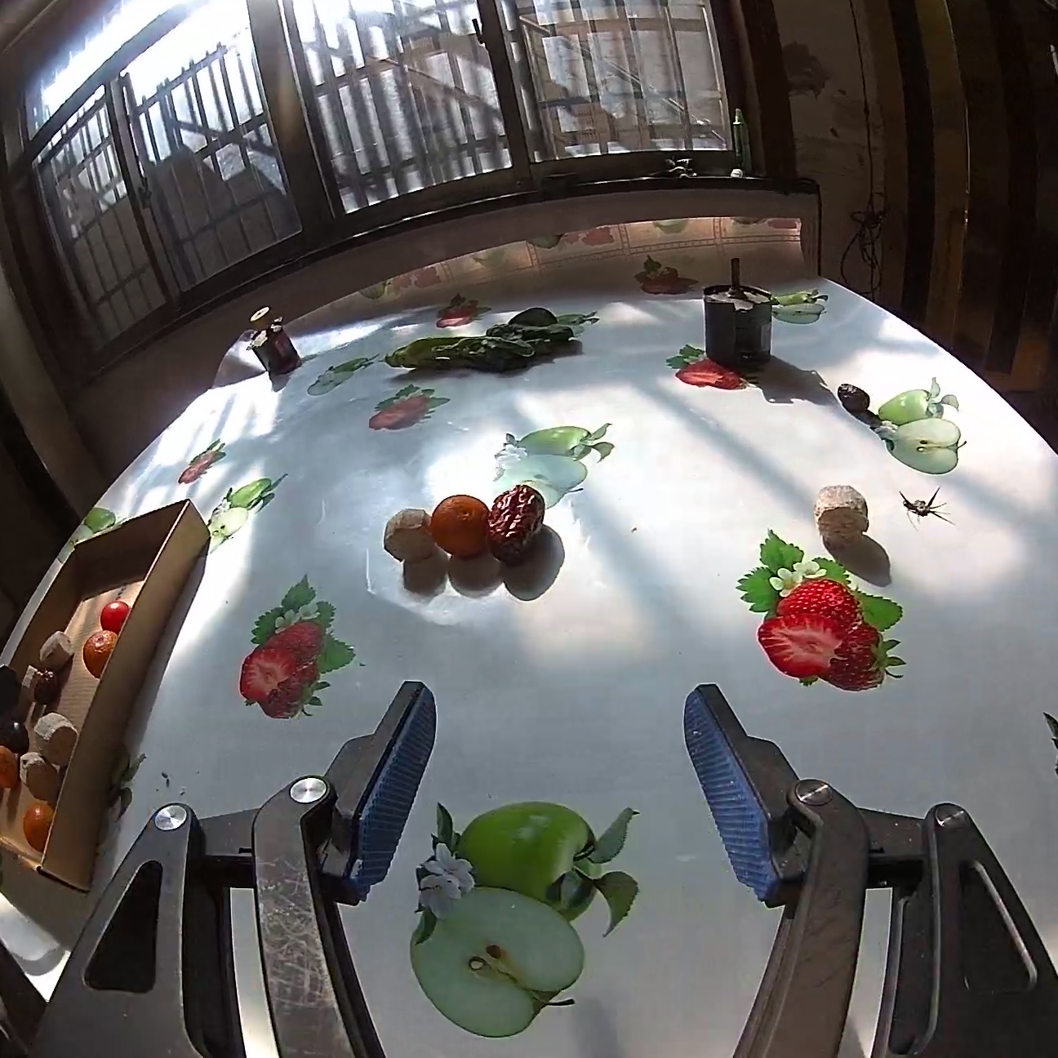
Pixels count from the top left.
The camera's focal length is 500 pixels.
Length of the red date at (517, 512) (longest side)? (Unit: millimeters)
42 mm.
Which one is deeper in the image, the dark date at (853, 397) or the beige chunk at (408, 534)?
The dark date.
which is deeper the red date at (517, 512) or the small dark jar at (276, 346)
The small dark jar.
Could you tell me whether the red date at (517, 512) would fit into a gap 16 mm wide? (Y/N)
N.
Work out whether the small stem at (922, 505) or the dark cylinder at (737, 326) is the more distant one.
The dark cylinder.
